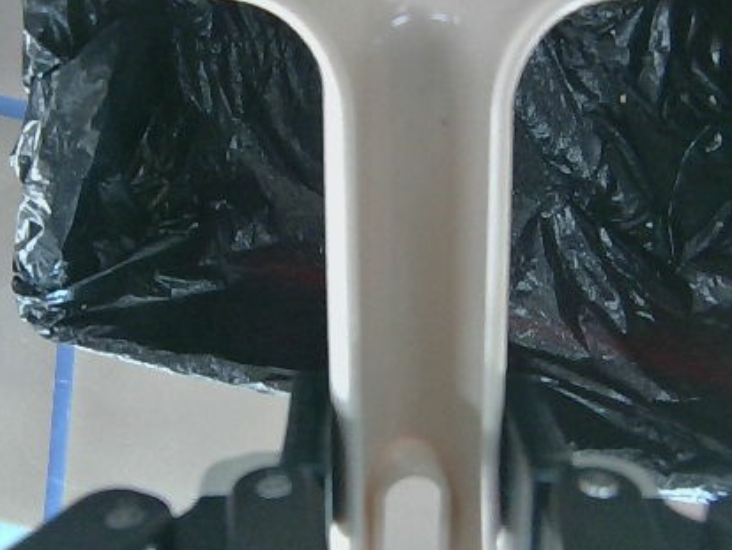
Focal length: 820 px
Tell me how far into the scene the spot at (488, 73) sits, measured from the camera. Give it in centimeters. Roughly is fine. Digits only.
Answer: 13
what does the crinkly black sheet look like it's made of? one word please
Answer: plastic
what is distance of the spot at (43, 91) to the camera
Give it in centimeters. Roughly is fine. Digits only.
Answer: 32
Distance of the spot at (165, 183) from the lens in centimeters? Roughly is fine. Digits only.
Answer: 34
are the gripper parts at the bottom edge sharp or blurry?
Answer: they're blurry and out of focus.
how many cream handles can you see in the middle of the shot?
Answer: just one
